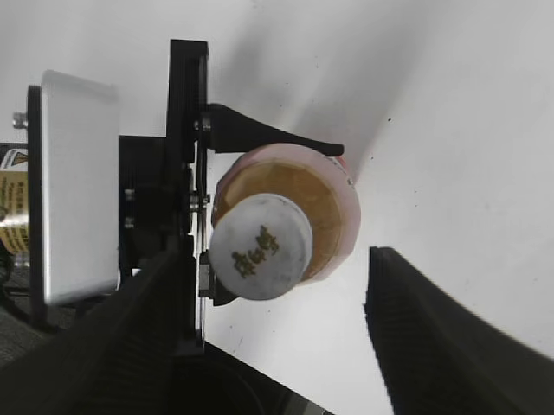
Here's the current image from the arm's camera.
I need to point straight at the cap at x=260, y=246. How much left/right, how much up/down in m? A rough figure will do.
0.00 to the left; 0.02 up
